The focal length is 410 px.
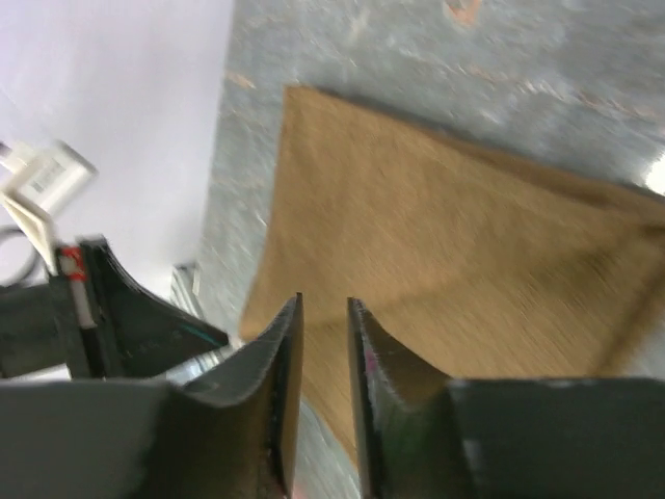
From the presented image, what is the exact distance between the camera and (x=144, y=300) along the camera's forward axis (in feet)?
0.888

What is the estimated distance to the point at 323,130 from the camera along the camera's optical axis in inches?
9.96

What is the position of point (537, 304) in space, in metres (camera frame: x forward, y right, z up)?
(0.172, 0.088, -0.023)

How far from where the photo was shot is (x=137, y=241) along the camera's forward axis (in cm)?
58.0

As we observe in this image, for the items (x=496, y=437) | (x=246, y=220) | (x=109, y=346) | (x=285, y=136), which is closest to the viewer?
(x=496, y=437)

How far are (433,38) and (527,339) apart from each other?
150mm

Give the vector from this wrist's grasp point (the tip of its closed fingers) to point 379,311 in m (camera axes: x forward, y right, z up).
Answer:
(0.100, 0.032, -0.016)

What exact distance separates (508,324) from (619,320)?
0.047 metres

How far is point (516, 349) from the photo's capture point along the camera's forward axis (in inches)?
7.25

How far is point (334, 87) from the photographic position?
26.9 centimetres

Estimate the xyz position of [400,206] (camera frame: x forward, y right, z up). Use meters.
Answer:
(0.221, 0.038, 0.024)

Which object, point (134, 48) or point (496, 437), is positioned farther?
point (134, 48)

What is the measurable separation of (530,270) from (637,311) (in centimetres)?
3.9

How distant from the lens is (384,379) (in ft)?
0.254

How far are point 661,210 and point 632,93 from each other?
42mm

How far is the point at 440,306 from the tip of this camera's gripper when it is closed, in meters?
0.088

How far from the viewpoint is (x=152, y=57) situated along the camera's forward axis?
437 mm

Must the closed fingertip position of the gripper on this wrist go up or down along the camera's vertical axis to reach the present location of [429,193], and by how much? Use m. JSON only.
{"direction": "up", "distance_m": 0.049}

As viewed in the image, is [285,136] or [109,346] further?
[285,136]

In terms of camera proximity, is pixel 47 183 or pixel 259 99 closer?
pixel 47 183

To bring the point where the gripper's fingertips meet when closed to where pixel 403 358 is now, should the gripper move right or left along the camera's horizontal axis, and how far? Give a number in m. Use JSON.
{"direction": "right", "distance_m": 0.018}

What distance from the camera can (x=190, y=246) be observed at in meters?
0.637

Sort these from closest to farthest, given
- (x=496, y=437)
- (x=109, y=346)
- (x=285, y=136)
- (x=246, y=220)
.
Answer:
(x=496, y=437) → (x=109, y=346) → (x=285, y=136) → (x=246, y=220)

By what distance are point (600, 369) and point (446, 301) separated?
7.3 centimetres

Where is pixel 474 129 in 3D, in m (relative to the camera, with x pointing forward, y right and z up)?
(0.189, 0.067, 0.057)

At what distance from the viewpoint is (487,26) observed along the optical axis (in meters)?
0.177

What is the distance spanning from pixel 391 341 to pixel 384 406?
3.4 cm
